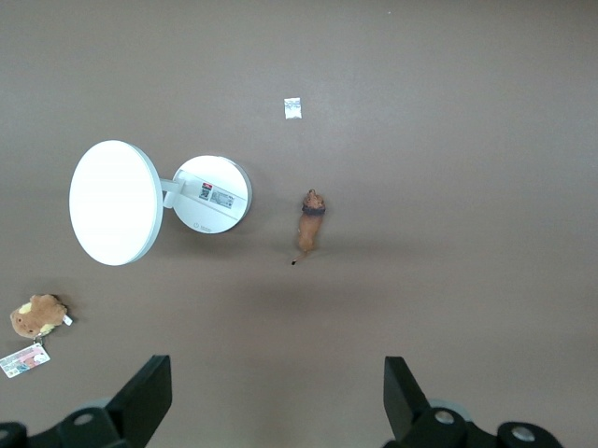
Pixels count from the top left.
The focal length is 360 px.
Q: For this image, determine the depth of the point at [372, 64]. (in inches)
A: I'd say 20.9 in.
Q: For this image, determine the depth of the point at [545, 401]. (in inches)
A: I'd say 24.3 in.
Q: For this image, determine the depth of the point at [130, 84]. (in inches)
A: I'd say 21.6 in.
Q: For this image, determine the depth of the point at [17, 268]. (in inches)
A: I'd say 23.9 in.
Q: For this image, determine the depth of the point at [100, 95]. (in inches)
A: I'd say 21.7 in.
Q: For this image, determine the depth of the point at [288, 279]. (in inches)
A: I'd say 23.4 in.
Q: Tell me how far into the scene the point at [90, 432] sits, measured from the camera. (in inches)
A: Estimated at 3.8 in.
